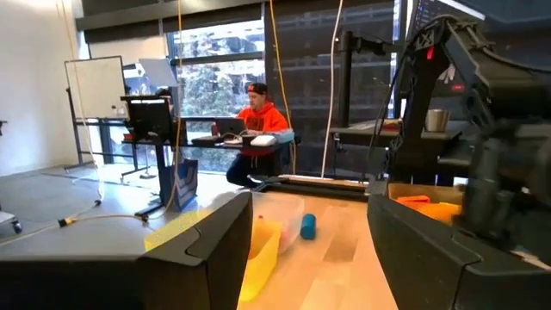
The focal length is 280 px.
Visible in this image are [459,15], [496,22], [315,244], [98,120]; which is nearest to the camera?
[315,244]

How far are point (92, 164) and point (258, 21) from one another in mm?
3490

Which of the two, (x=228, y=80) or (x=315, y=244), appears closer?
(x=315, y=244)

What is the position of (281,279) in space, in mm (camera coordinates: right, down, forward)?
(5, 185, 423)

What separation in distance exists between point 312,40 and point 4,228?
363.3 cm

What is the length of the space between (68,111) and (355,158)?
4.419 m

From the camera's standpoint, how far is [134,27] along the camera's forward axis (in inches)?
158.36

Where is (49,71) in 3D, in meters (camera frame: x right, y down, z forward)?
(-3.375, -1.282, 4.070)

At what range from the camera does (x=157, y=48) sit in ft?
13.054

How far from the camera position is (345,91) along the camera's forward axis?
1173 millimetres

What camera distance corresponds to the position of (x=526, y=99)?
1.024 feet

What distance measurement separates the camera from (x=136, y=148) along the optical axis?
424.7 centimetres

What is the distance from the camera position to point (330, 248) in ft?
1.672

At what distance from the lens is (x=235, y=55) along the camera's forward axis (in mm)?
3658

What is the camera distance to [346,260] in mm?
471

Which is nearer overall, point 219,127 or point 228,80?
point 219,127

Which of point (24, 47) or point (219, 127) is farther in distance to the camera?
point (24, 47)

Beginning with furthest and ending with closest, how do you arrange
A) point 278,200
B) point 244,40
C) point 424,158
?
point 244,40 → point 424,158 → point 278,200

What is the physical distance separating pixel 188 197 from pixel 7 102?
296.8 centimetres

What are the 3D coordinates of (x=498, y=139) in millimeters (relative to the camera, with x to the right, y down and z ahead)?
(244, -20, 306)

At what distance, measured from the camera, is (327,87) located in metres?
3.365

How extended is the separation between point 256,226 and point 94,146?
499.3cm

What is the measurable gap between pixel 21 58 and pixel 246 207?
529.9 cm
